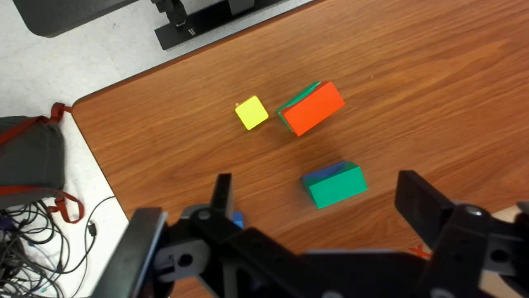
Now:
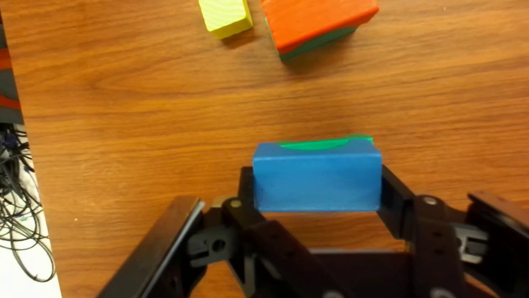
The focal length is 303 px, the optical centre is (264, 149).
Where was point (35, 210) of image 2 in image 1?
[52, 278]
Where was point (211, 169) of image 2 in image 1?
[263, 204]
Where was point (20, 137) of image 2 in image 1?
[15, 216]
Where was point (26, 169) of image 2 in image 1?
[31, 243]
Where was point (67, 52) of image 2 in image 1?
[147, 161]
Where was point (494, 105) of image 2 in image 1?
[413, 120]
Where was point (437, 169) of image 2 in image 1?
[393, 163]
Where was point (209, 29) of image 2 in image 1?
[247, 128]
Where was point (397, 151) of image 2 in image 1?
[369, 160]
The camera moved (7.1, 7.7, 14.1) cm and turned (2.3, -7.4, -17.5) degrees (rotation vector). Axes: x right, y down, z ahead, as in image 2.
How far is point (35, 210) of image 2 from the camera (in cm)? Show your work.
Same point in image 1: (52, 278)
Lens distortion: small
Corrected for the turn = (52, 278) rotated by (-2.3, 7.4, 17.5) degrees = (75, 221)
Shift in x = 75 - 35 = 40 px
Pixels from centre = 75 - 264 = -189 px
Depth = (focal length · move right - pixels from centre · move ahead) / shift = (303 · 7.1 - (-189) · 14.1) / 40 = (2151.3 - (-2664.9)) / 40 = 4816.2 / 40 = 120.4 cm
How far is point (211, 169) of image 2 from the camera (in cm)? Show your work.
Same point in image 1: (263, 204)
Lens distortion: small
Corrected for the turn = (263, 204) rotated by (-2.3, 7.4, 17.5) degrees = (283, 220)
Shift in x = 283 - 211 = 72 px
Pixels from centre = 283 - 264 = 19 px
Depth = (focal length · move right - pixels from centre · move ahead) / shift = (303 · 7.1 - 19 · 14.1) / 72 = (2151.3 - 267.9) / 72 = 1883.4 / 72 = 26.2 cm
